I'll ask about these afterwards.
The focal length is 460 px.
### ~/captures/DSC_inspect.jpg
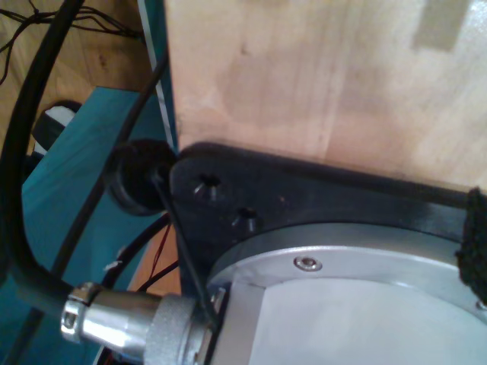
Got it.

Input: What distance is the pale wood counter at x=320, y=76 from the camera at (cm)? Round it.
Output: 11 cm or so.
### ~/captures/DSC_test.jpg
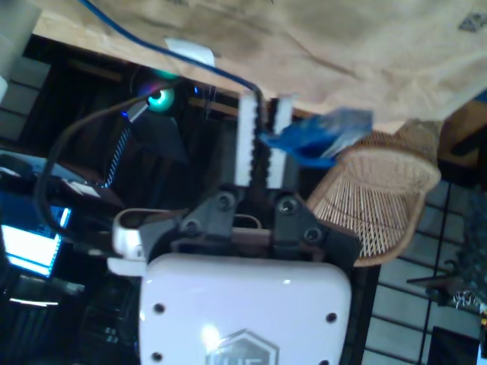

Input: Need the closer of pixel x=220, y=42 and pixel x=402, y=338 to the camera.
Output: Pixel x=220, y=42 is closer to the camera.
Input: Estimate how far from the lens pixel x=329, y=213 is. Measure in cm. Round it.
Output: Approximately 212 cm.
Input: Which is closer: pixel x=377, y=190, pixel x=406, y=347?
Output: Pixel x=377, y=190 is nearer the lens.
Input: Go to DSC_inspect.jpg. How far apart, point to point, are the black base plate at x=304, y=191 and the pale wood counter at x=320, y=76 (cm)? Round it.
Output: That's roughly 3 cm.
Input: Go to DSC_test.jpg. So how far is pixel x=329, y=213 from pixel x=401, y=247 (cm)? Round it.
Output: roughly 34 cm
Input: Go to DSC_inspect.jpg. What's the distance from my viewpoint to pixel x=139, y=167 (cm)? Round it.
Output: Somewhere near 15 cm.
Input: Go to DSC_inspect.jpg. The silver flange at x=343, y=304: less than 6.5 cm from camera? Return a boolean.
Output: false
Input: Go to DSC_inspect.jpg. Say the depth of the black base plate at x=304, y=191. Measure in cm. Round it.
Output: It's roughly 13 cm from the lens.
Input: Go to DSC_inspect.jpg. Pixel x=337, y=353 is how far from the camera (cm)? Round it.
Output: Roughly 14 cm from the viewpoint.
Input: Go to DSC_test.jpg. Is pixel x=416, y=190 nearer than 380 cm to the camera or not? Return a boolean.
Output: true
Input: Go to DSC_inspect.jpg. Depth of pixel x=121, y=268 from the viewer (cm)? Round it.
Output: Its depth is about 22 cm.
